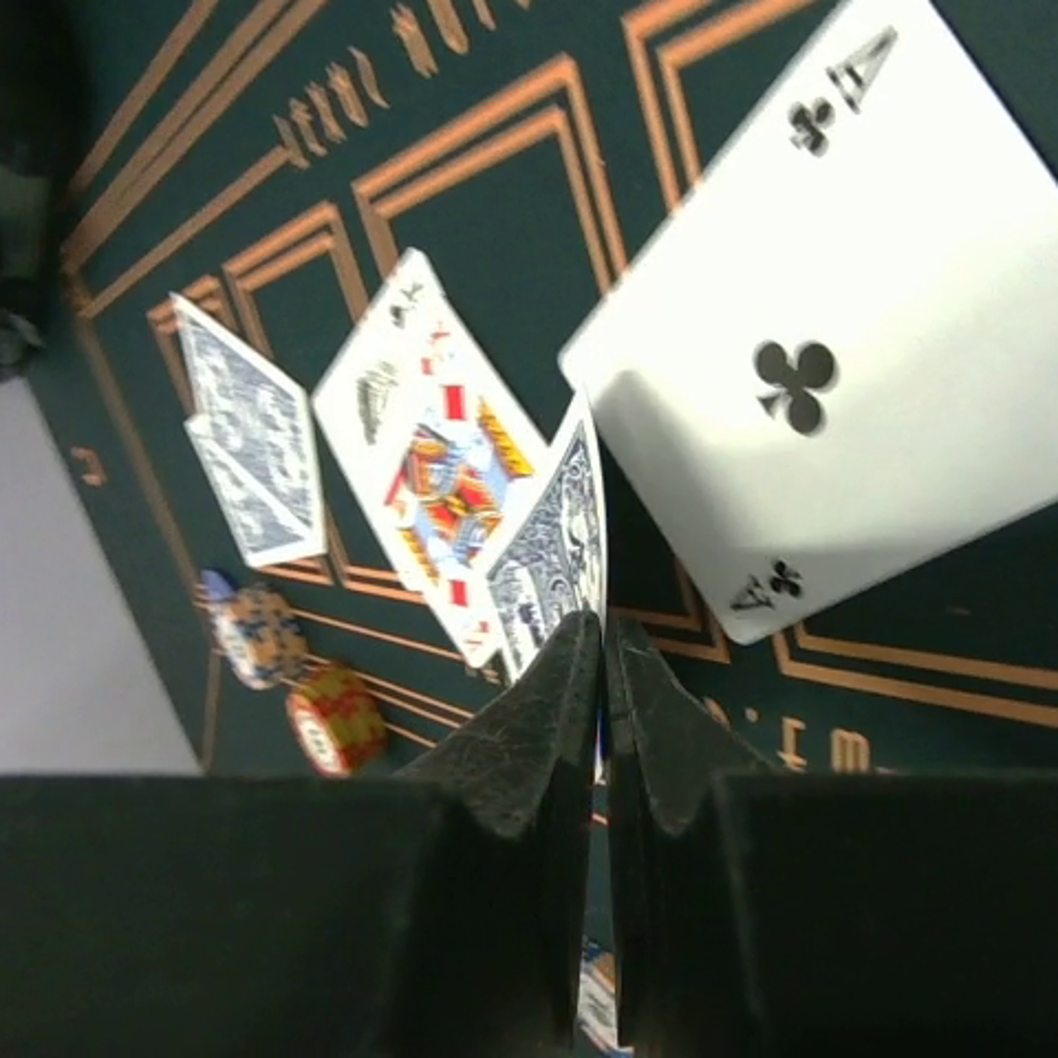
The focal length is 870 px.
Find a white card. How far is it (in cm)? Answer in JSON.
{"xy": [876, 347], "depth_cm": 11.7}
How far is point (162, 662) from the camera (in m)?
0.606
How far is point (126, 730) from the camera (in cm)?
66.9
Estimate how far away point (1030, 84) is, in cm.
9.2
